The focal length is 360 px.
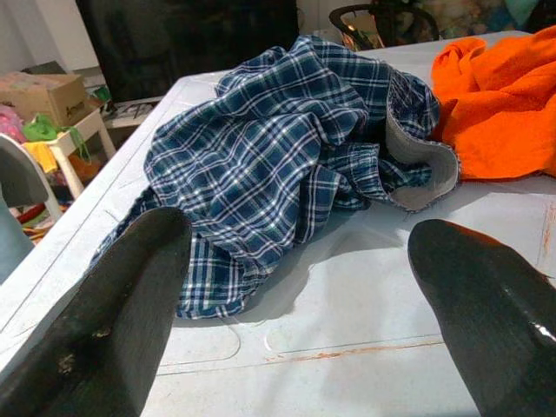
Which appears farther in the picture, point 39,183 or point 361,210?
point 39,183

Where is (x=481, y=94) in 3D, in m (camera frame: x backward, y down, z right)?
(-0.307, -0.098, 0.171)

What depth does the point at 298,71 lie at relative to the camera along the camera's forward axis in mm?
236

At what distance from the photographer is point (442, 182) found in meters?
0.266

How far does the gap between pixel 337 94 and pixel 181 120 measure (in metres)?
0.116

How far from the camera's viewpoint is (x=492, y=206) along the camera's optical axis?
265mm

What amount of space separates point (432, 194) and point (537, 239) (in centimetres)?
7.1

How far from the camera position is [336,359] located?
17.3 cm

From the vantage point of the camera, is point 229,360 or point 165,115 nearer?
point 229,360

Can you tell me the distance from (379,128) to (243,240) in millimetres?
136

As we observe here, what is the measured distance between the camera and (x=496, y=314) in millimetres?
66

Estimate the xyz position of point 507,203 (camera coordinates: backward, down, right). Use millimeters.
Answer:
(-265, -3, 167)

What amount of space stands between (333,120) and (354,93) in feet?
0.104

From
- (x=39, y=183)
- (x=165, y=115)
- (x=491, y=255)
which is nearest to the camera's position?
(x=491, y=255)

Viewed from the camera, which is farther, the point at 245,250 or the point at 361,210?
the point at 361,210

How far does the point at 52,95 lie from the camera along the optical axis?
1556mm

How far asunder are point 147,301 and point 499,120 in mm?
318

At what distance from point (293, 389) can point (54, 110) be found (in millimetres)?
1837

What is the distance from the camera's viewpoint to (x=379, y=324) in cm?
18.8

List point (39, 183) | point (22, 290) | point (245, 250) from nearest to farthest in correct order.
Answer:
point (245, 250) → point (22, 290) → point (39, 183)

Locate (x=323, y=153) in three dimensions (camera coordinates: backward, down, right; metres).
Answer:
(-0.245, -0.037, 0.027)

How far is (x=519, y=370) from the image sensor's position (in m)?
0.061

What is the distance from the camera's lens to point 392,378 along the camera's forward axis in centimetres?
16.2
